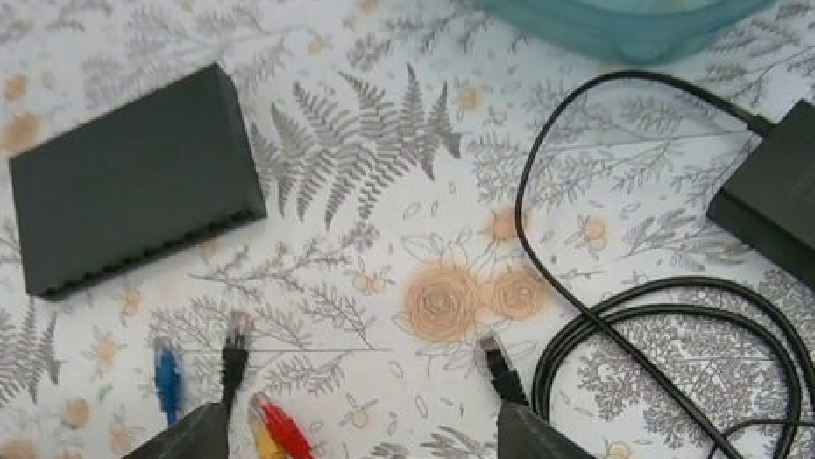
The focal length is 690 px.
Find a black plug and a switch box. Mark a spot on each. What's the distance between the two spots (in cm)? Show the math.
Black plug: pixel (237, 368), depth ≈ 39.8 cm
Switch box: pixel (130, 177), depth ≈ 41.9 cm
Difference in the image plane ≈ 13.5 cm
Depth difference = 41.9 − 39.8 = 2.1 cm
Total distance = √(difference in the image plane² + depth difference²) = √(13.5² + 2.1²) = 13.7 cm
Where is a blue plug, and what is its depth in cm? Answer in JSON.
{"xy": [165, 375], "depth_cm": 40.3}
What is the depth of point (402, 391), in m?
0.37
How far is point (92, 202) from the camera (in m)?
0.42
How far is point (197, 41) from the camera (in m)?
0.46
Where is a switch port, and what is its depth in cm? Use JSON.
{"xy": [155, 249], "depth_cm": 42.1}
